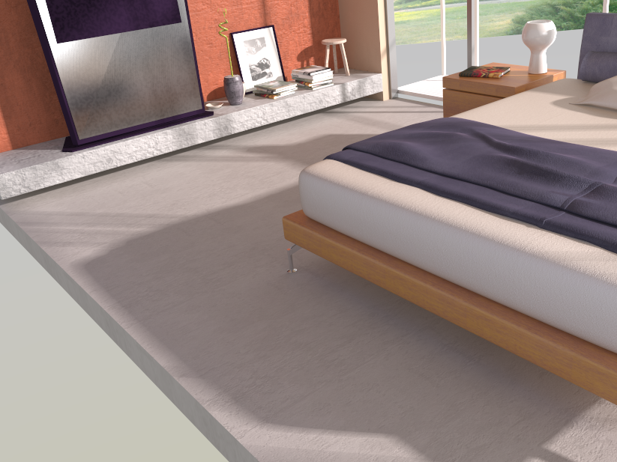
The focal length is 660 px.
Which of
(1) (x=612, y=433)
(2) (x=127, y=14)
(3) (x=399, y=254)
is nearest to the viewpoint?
(1) (x=612, y=433)

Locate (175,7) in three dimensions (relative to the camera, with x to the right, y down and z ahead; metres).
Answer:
(-1.02, -1.72, 5.11)

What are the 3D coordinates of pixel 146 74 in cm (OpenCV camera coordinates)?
(-123, -120, 511)

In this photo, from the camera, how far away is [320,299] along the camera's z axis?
124 inches

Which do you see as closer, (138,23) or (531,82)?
(531,82)

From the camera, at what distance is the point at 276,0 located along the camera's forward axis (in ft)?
20.1

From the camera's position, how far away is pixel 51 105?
5.21 metres

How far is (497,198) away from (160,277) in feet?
6.03

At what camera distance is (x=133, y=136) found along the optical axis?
16.8ft

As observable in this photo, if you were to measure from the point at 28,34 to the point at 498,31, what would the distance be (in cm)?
2007

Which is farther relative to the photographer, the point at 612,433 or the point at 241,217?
the point at 241,217

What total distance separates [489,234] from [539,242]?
18 cm

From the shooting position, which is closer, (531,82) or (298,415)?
(298,415)

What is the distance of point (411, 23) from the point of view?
2236cm

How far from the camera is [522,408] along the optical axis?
7.64 feet

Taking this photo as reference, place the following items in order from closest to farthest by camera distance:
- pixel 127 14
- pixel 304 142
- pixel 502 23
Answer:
pixel 127 14, pixel 304 142, pixel 502 23

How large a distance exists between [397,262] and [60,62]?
3171 mm

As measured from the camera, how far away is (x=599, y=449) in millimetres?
2116

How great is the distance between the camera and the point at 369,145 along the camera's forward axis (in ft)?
10.8

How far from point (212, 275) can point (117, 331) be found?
21.7 inches

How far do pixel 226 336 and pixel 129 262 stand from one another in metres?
1.05

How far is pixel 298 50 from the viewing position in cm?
642

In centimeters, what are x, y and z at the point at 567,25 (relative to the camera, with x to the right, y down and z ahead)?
(879, -699, 2211)
